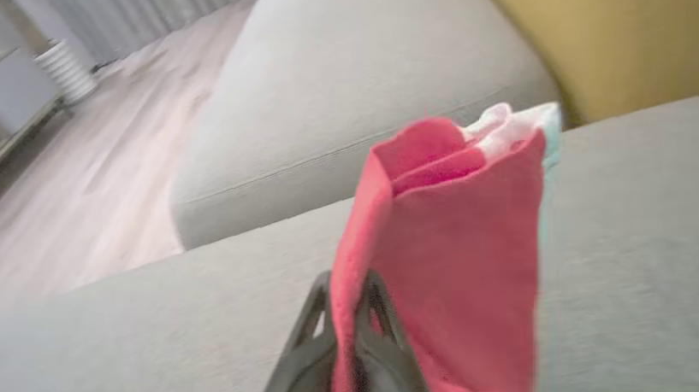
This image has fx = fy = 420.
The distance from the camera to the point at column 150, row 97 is 2.43 metres.
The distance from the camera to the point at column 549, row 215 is 0.28 metres.
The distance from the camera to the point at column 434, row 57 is 0.58 metres.
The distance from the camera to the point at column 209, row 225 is 0.60 metres.
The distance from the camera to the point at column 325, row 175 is 0.55 metres.
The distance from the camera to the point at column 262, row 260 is 0.37 metres.
